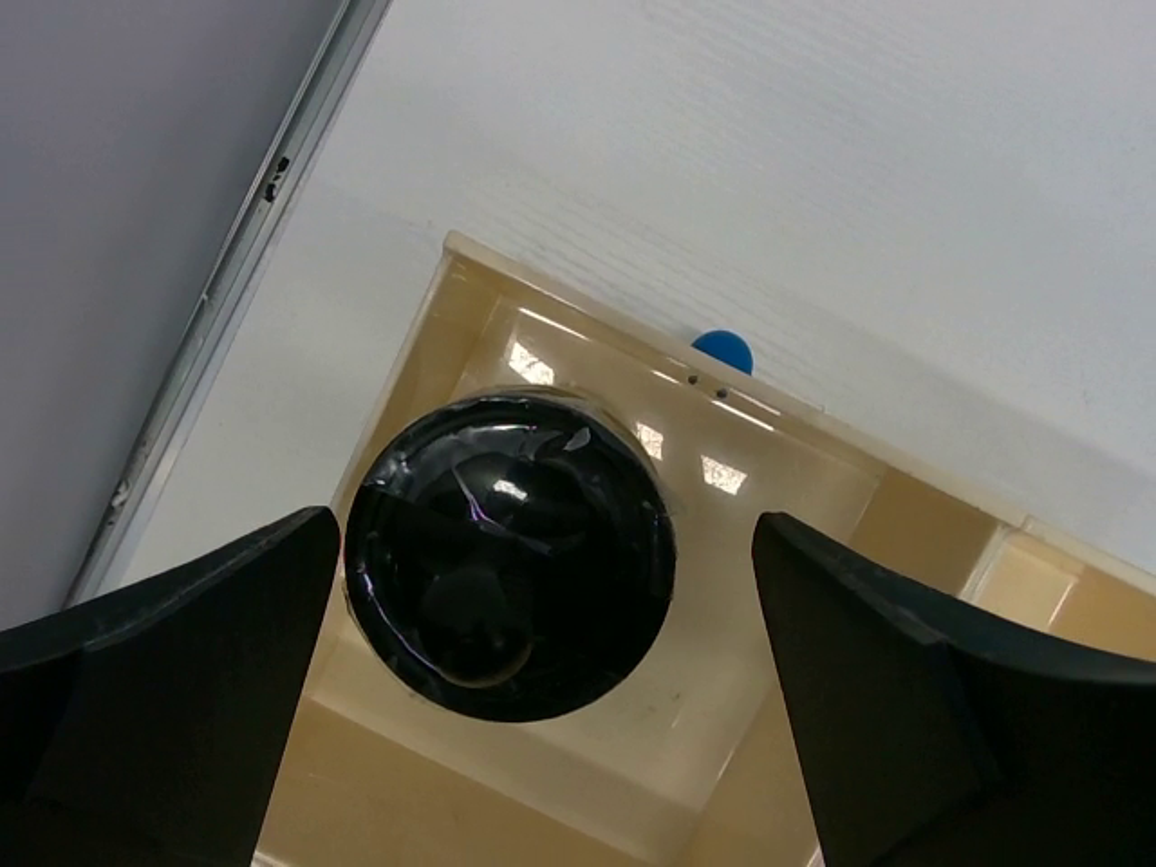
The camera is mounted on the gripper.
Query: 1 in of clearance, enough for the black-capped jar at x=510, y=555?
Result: No.
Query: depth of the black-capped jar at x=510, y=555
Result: 0.115 m.
